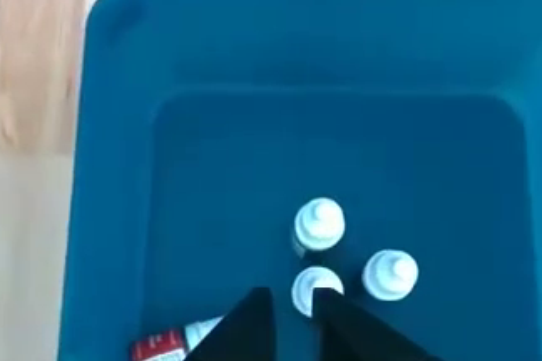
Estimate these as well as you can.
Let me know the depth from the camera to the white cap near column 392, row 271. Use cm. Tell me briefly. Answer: It's roughly 19.8 cm from the lens.
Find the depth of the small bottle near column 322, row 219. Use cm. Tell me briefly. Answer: I'd say 19.4 cm.
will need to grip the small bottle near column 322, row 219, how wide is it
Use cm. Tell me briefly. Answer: 1.9 cm wide.
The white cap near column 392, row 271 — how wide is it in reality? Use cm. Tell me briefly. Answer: About 2.0 cm, judging by the image.
